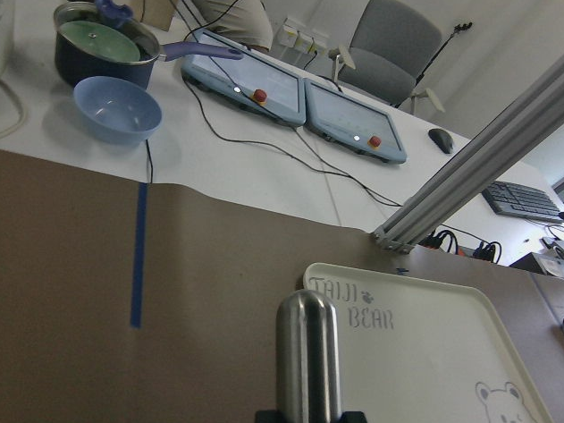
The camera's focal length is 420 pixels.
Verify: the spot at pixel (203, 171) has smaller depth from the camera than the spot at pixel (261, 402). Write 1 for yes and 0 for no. 0
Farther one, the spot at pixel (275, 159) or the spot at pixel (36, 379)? the spot at pixel (275, 159)
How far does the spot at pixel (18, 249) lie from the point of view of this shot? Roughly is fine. approximately 30 centimetres
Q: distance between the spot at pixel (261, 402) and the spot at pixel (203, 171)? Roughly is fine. approximately 44 centimetres
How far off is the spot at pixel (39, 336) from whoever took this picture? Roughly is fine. approximately 29 centimetres
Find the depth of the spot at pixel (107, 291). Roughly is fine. approximately 31 centimetres
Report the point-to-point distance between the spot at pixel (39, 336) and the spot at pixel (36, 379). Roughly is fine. approximately 3 centimetres
